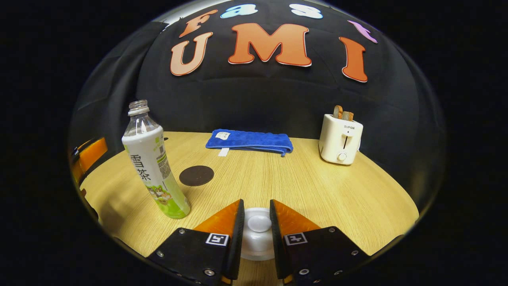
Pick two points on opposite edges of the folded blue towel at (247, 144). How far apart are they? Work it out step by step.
Actual size ≈ 36.5 cm
Endpoints: (207, 141), (293, 148)
Size in pixels = √((293 − 207)² + (148 − 141)²) = 86 px
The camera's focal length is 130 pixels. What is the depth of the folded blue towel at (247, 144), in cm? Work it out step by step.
Distance = focal length × actual size / size in pixels = 130 × 36.5 / 86 = 55.2 cm
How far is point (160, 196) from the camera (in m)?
0.136
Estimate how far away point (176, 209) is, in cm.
15.8
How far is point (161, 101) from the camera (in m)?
0.566
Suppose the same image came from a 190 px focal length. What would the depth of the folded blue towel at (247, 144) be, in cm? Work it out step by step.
Distance = focal length × actual size / size in pixels = 190 × 36.5 / 86 = 80.6 cm
